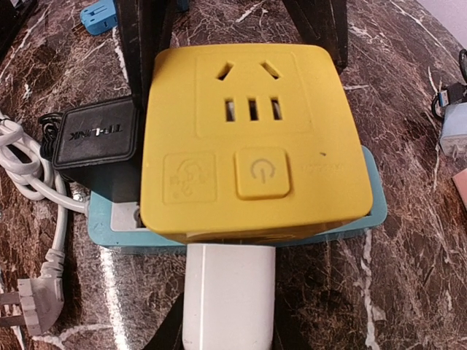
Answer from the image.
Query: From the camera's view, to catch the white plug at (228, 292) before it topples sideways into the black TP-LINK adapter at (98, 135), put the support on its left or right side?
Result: left
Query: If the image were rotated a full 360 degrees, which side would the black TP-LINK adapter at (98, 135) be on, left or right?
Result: left
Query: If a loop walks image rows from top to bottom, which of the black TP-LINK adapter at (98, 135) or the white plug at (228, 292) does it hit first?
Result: the black TP-LINK adapter
